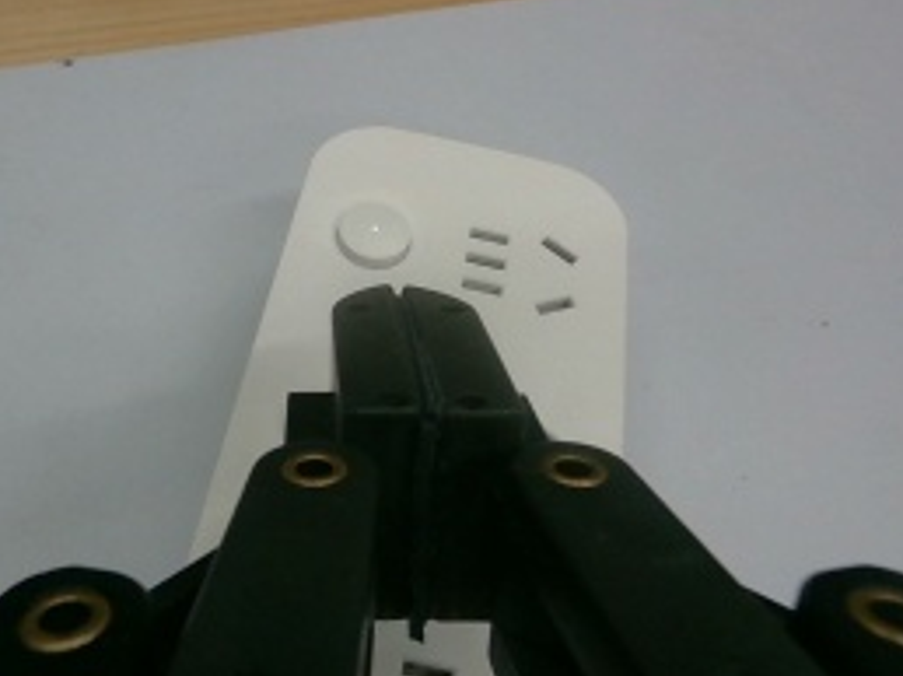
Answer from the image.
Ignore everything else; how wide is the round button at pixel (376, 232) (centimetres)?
1.4
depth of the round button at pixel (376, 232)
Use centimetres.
14.8
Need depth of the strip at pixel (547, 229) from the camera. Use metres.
0.154
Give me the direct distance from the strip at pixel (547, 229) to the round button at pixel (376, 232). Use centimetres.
3.6
